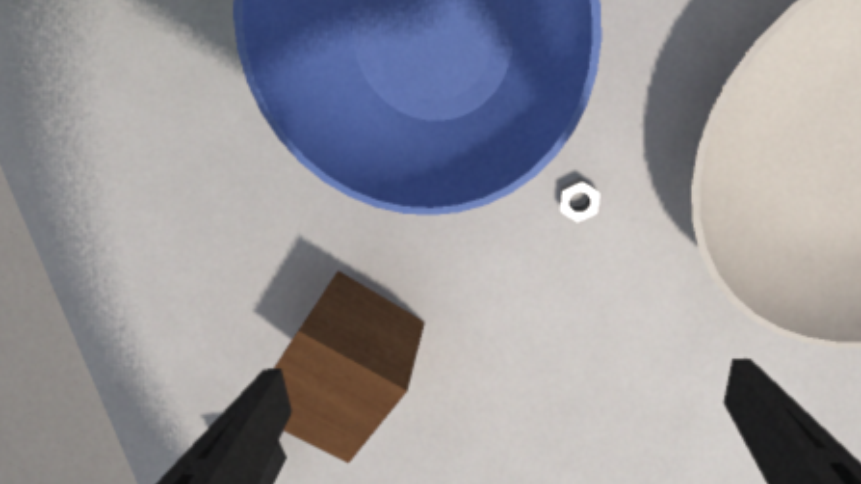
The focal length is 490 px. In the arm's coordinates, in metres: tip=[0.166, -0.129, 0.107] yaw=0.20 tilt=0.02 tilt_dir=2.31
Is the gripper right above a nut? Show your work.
Nut: at (582, 209)
Where the gripper would land: (503, 194)
Gap right in the image ≈ 0.036 m
Gap up in the image ≈ -0.006 m
Image right, in the arm's axes = (cos(yaw), sin(yaw)) = (cos(0.20), sin(0.20)) = (0.980, 0.199)
Image up, in the arm's axes = (-sin(yaw), cos(yaw)) = (-0.199, 0.980)
Move = gap right · image right + gap up · image up = 0.036 · (0.980, 0.199) + (-0.006) · (-0.199, 0.980) = (0.036, 0.001) m
Goal = tip + move = (0.166, -0.129) + (0.036, 0.001) = (0.202, -0.128) m
Length of the move = √(0.036² + 0.001²) = 0.036 m
Lined up (within 0.02 m)? 0.036 ≥ 0.02, so no
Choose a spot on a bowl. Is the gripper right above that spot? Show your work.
Bowl: at (417, 24)
Where the gripper would land: (503, 194)
Gap right in the image ≈ -0.033 m
Gap up in the image ≈ 0.075 m
Image right, in the arm's axes = (cos(yaw), sin(yaw)) = (cos(0.20), sin(0.20)) = (0.980, 0.199)
Image up, in the arm's axes = (-sin(yaw), cos(yaw)) = (-0.199, 0.980)
Move = gap right · image right + gap up · image up = -0.033 · (0.980, 0.199) + 0.075 · (-0.199, 0.980) = (-0.047, 0.067) m
Goal = tip + move = (0.166, -0.129) + (-0.047, 0.067) = (0.119, -0.062) m
Length of the move = √((-0.047)² + 0.067²) = 0.082 m
Lined up (within 0.02 m)? 0.082 ≥ 0.02, so no
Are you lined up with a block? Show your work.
Block: at (347, 367)
Where the gripper would land: (503, 194)
Gap right in the image ≈ -0.065 m
Gap up in the image ≈ -0.056 m
Image right, in the arm's axes = (cos(yaw), sin(yaw)) = (cos(0.20), sin(0.20)) = (0.980, 0.199)
Image up, in the arm's axes = (-sin(yaw), cos(yaw)) = (-0.199, 0.980)
Move = gap right · image right + gap up · image up = -0.065 · (0.980, 0.199) + (-0.056) · (-0.199, 0.980) = (-0.053, -0.068) m
Goal = tip + move = (0.166, -0.129) + (-0.053, -0.068) = (0.113, -0.197) m
Length of the move = √((-0.053)² + (-0.068)²) = 0.086 m
Lined up (within 0.02 m)? 0.086 ≥ 0.02, so no
